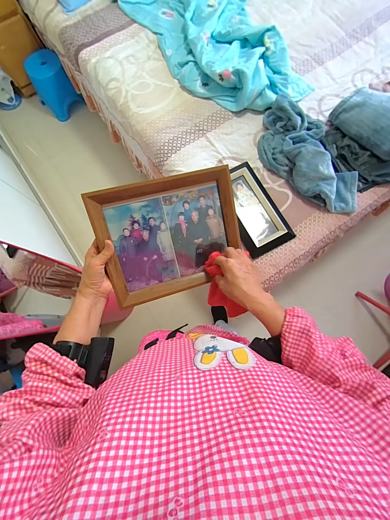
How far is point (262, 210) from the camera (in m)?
0.92
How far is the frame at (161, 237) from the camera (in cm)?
46.7
